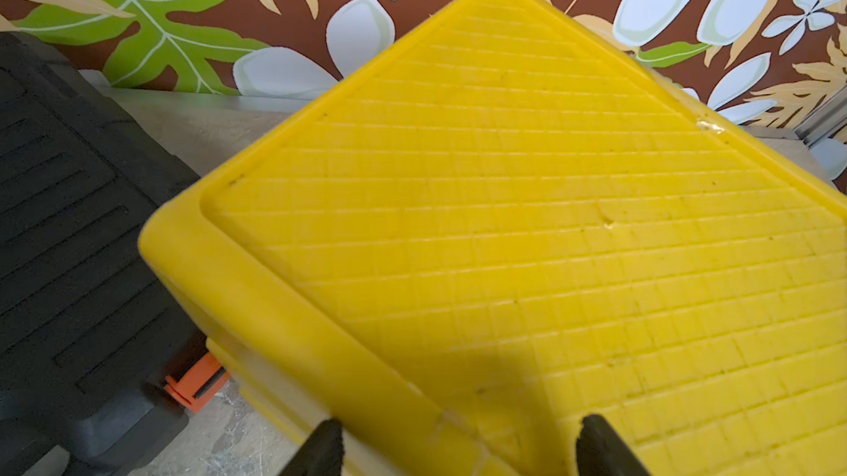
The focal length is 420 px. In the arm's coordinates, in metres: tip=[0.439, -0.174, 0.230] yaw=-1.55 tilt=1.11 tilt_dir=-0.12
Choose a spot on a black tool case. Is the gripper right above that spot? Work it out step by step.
Black tool case: pixel (35, 334)
Going straight down, the gripper lands at: (466, 441)
Gap right in the image ~ -0.177 m
Gap up in the image ~ 0.056 m
Image right, in the arm's axes = (cos(yaw), sin(yaw)) = (cos(-1.55), sin(-1.55)) = (0.021, -1.000)
Image up, in the arm's axes = (-sin(yaw), cos(yaw)) = (1.000, 0.021)
Move = gap right * image right + gap up * image up = -0.177 * (0.021, -1.000) + 0.056 * (1.000, 0.021) = (0.052, 0.178) m
Goal = tip + move = (0.439, -0.174) + (0.052, 0.178) = (0.491, 0.004) m
Distance to move = sqrt(0.052**2 + 0.178**2) = 0.185 m
Lined up (within 0.02 m)? 0.185 >= 0.02, so no
